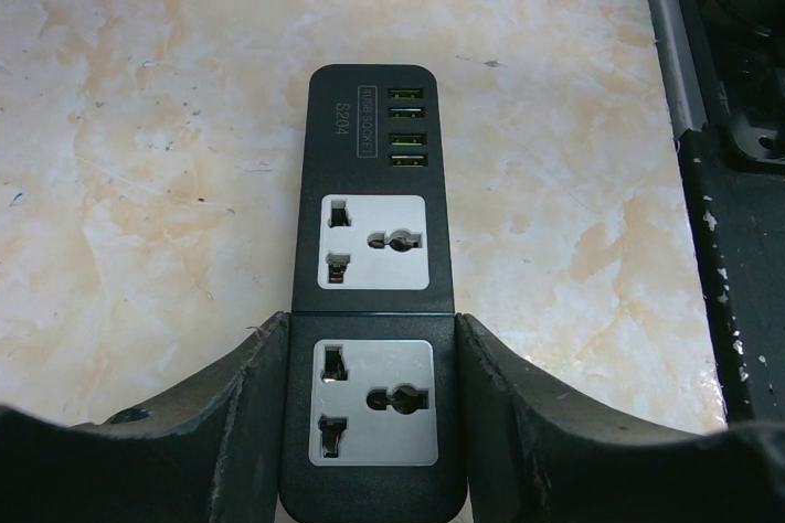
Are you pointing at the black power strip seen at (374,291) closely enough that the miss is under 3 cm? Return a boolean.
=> true
